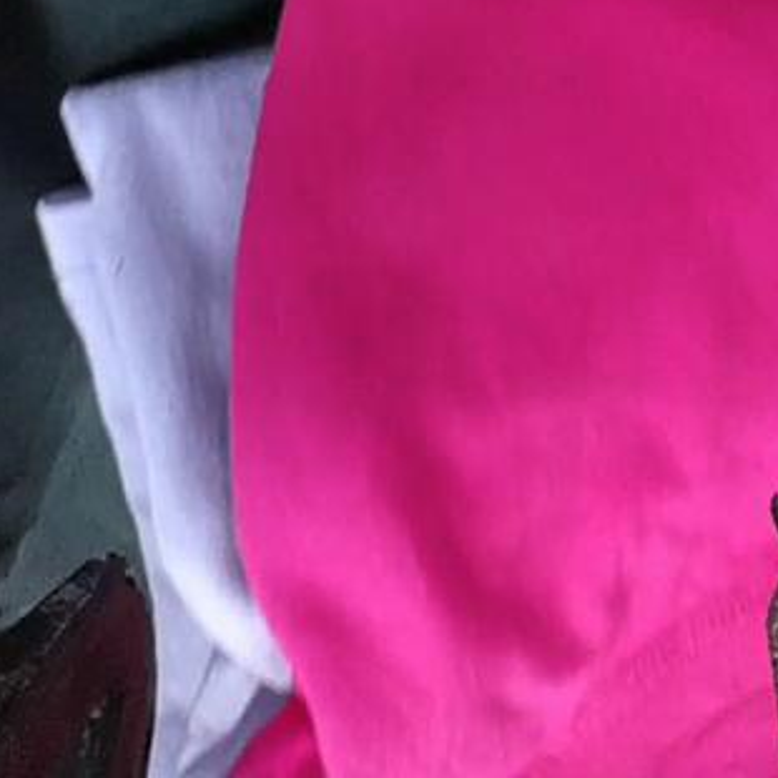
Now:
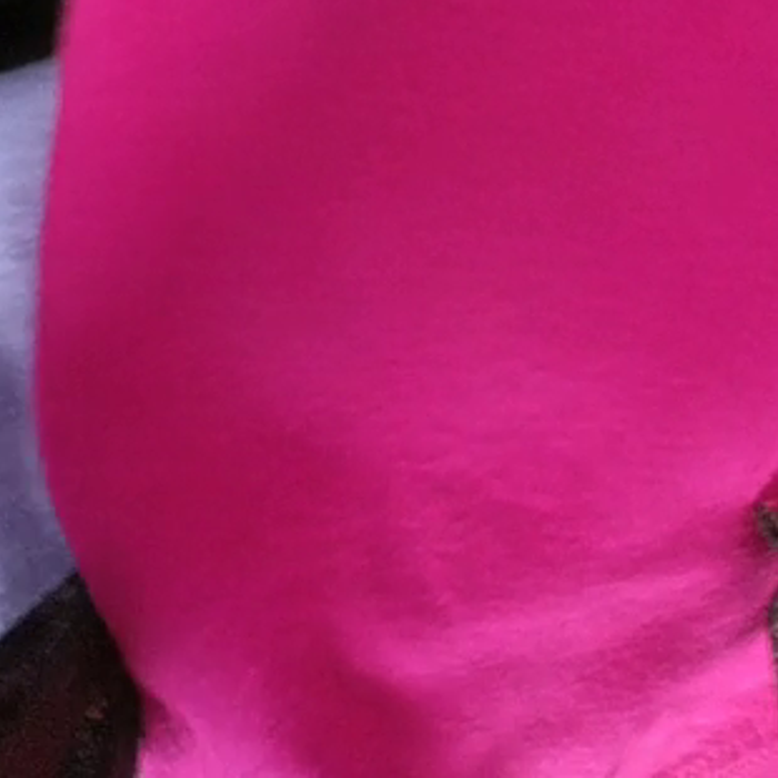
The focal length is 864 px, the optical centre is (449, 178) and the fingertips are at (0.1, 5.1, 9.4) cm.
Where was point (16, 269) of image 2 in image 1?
[224, 189]
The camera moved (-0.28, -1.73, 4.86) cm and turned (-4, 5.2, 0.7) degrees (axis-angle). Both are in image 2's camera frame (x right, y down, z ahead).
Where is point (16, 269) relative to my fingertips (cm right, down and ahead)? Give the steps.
Same point in image 1: (224, 189)
Lens distortion: noticeable, but triangulation still works here
With the camera's turn undone = (224, 189) rotated by (4, -5.2, -0.7) degrees = (137, 131)
Disparity in y = 131 − 269 = -138 px
Pixels from centre = 131 − 178 = -47 px
Depth = (focal length × move down − pixels from centre × move ahead) / disparity = (864 × (-1.73) − (-47) × 4.86) / (-138) = (-1494.72 − (-228.42)) / (-138) = -1266.3 / (-138) = 9.2 cm
Right of the camera ≈ -5.0 cm
Down from the camera ≈ 1.1 cm
Offset = (right, down, depth) − fingertips = (-5.0, 1.1, 9.2) − (0.1, 5.1, 9.4) = (-5.1, -4.0, -0.2) cm
Between the fingers? no
